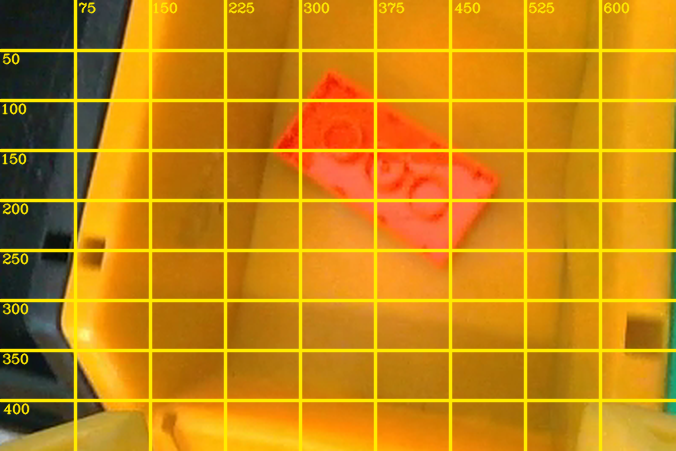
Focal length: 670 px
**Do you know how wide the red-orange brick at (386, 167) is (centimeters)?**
About 3.2 centimetres across.

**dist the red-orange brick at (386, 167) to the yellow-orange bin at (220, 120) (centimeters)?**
5.2 centimetres or so.

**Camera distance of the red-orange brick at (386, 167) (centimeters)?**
Approximately 20.3 centimetres.

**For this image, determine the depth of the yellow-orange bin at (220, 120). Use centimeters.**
It's 18.2 centimetres away.

